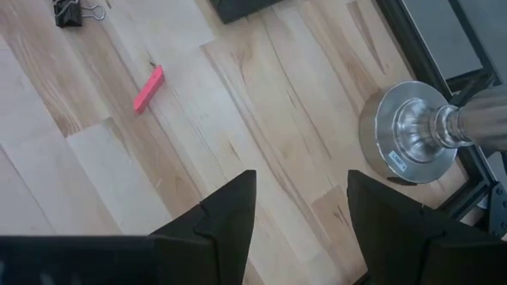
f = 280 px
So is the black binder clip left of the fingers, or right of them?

left

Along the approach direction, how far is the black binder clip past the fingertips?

18.7 centimetres

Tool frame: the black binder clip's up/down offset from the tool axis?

7.3 centimetres up

